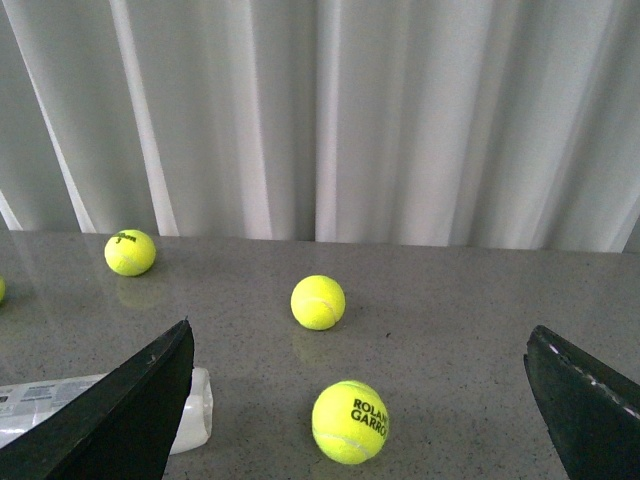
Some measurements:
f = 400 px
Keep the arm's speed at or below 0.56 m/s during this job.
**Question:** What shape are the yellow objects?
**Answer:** The yellow objects are round, like spheres.

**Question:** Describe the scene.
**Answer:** Bright yellow tennis balls are spread over a dark grey surface, with one cut off at the left edge. A pale, see-through cylinder lies on its side at the left, partly hidden by a black gripper finger. A light grey curtain hangs behind.

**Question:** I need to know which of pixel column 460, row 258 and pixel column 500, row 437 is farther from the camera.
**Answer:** pixel column 460, row 258

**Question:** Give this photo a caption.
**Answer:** Tennis balls and a clear cylinder on a dark surface in front of a grey curtain.

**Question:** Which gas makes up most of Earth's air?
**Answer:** Nitrogen

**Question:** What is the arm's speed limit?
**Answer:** The arm's speed limit is 0.56 m/s.

